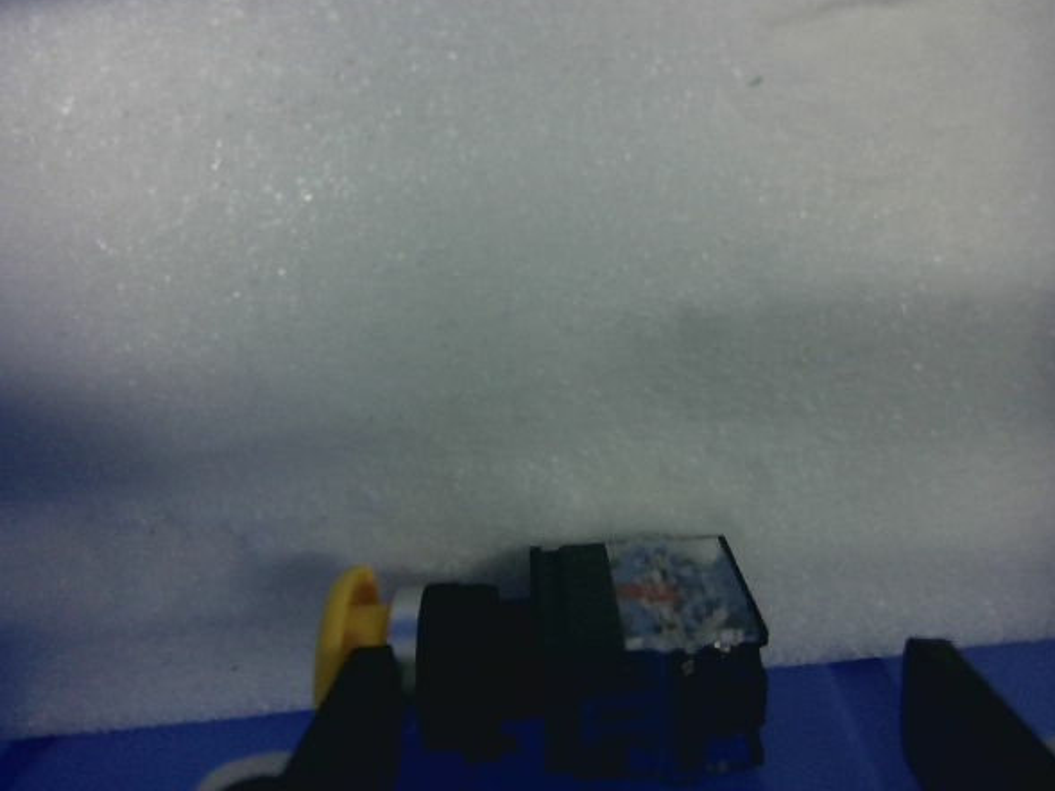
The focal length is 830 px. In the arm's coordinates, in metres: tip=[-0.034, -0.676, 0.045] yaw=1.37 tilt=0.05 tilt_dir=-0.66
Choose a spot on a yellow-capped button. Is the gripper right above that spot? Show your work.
Yellow-capped button: pixel (574, 657)
Spot straight below the gripper: (642, 662)
Error right in the picture ~ -0.012 m
Error up in the picture ~ 0.012 m
Picture right, in the arm's axes = (cos(yaw), sin(yaw)) = (cos(1.37), sin(1.37)) = (0.199, 0.980)
Picture up, in the arm's axes = (-sin(yaw), cos(yaw)) = (-0.980, 0.199)
Move = error right * picture right + error up * picture up = -0.012 * (0.199, 0.980) + 0.012 * (-0.980, 0.199) = (-0.014, -0.009) m
Goal = tip + move = (-0.034, -0.676) + (-0.014, -0.009) = (-0.048, -0.685) m
Distance to move = sqrt((-0.014)**2 + (-0.009)**2) = 0.017 m
Lined up (within 0.02 m)? 0.017 < 0.02, so yes
